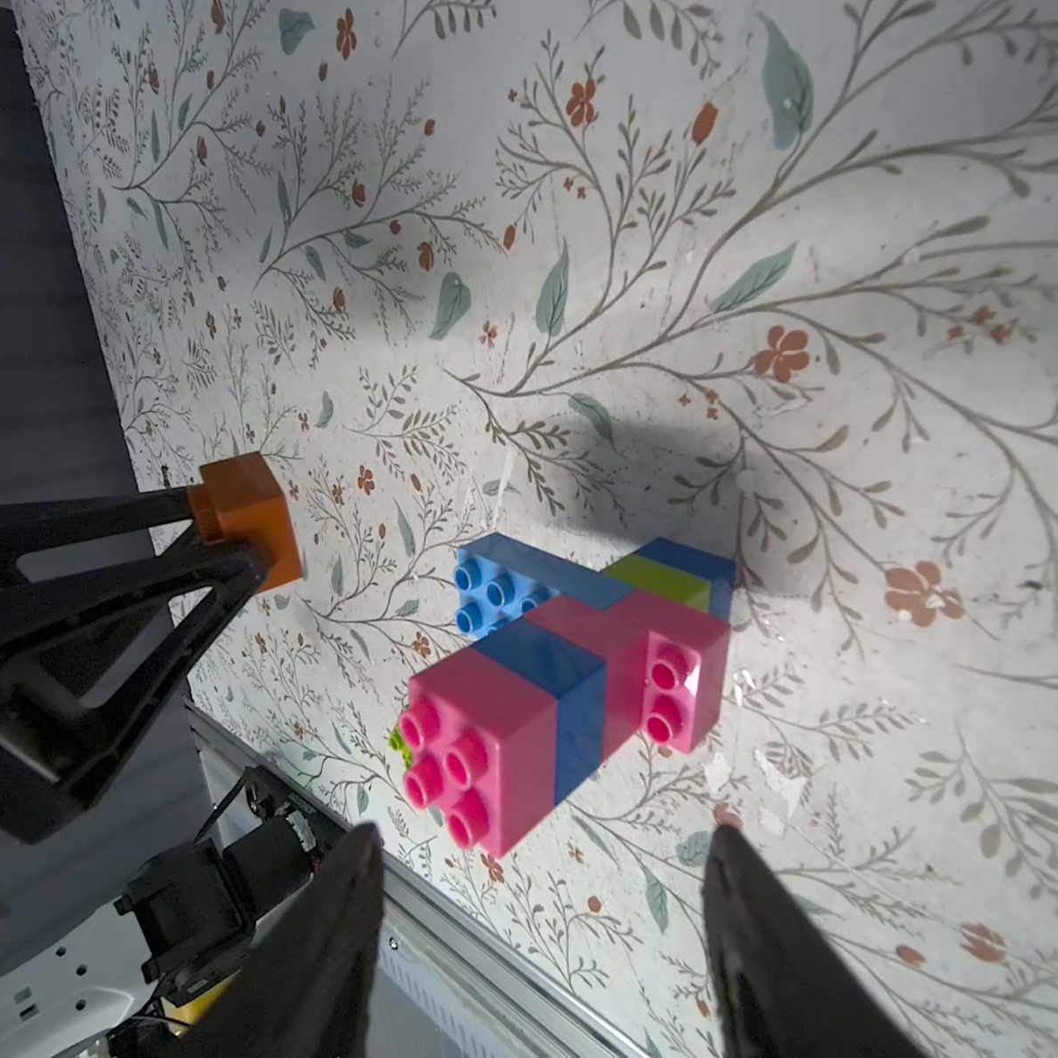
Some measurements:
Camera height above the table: 185 mm.
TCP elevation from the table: 129 mm.
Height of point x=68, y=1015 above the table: 184 mm.
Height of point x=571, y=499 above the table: 0 mm.
